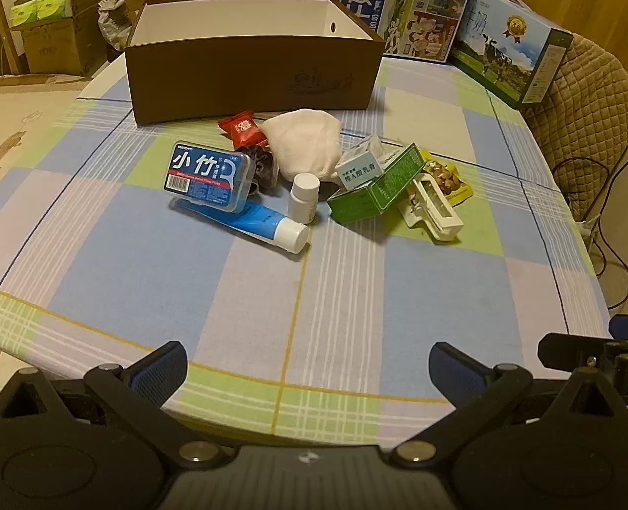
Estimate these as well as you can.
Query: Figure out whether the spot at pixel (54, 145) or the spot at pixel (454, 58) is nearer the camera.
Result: spot at pixel (54, 145)
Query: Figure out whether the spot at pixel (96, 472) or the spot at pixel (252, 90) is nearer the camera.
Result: spot at pixel (96, 472)
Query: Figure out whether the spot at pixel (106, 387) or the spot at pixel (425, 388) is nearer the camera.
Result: spot at pixel (106, 387)
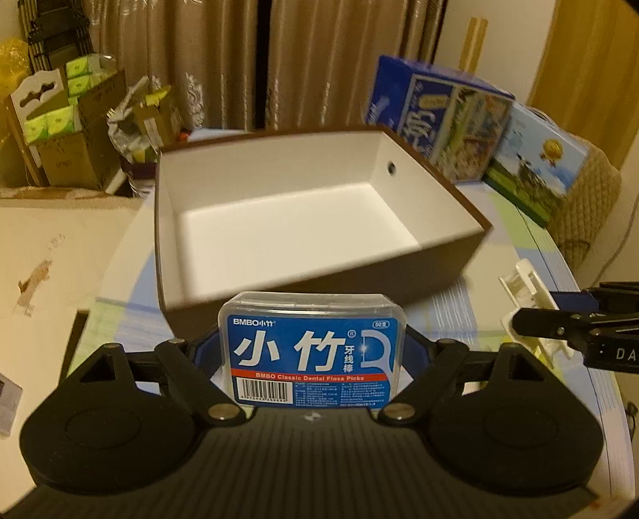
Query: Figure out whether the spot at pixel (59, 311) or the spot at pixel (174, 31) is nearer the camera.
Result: spot at pixel (59, 311)
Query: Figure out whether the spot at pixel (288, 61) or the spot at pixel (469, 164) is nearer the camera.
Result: spot at pixel (469, 164)
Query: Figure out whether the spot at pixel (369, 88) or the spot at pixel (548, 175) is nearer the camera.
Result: spot at pixel (548, 175)
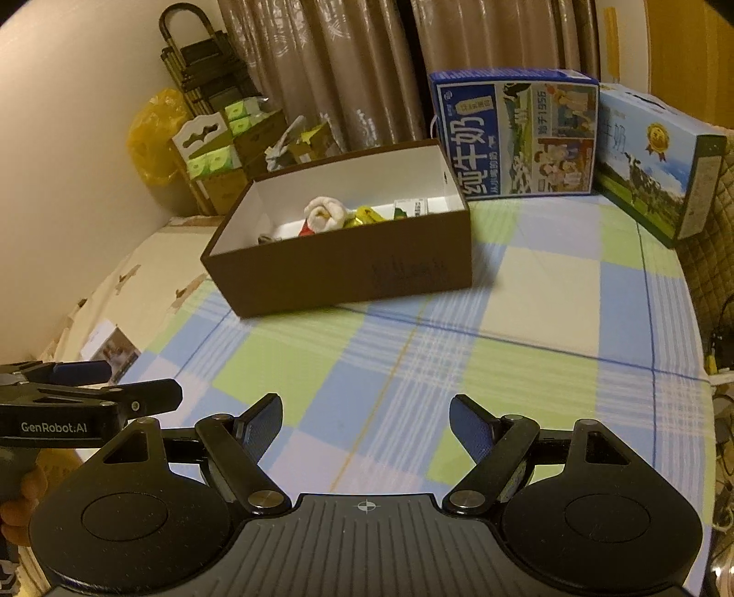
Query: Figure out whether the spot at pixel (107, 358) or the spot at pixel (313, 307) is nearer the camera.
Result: spot at pixel (313, 307)
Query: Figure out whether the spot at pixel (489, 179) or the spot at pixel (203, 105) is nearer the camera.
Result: spot at pixel (489, 179)
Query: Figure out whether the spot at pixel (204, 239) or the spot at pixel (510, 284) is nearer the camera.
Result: spot at pixel (510, 284)
